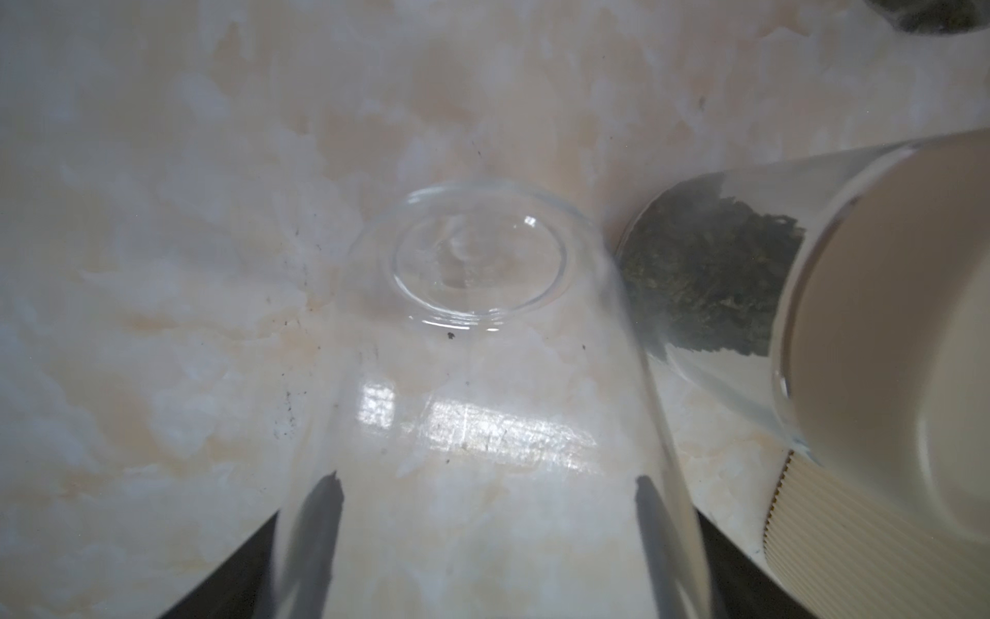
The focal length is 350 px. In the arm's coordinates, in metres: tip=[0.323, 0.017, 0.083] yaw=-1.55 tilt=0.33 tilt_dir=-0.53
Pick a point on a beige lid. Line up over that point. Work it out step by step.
Beige lid: pixel (885, 368)
Where the gripper would land: (463, 382)
Gap right in the picture: about 0.067 m
Gap up in the picture: about 0.044 m
Picture right, in the arm's axes = (cos(yaw), sin(yaw)) = (cos(-1.55), sin(-1.55)) = (0.021, -1.000)
Picture up, in the arm's axes = (-sin(yaw), cos(yaw)) = (1.000, 0.021)
Move = gap right * picture right + gap up * picture up = 0.067 * (0.021, -1.000) + 0.044 * (1.000, 0.021) = (0.045, -0.066) m
Goal = tip + move = (0.323, 0.017) + (0.045, -0.066) = (0.368, -0.049) m
Length of the move = sqrt(0.045^2 + (-0.066)^2) = 0.080 m
Lined up before the move (within 0.02 m)? 0.080 >= 0.02, so no
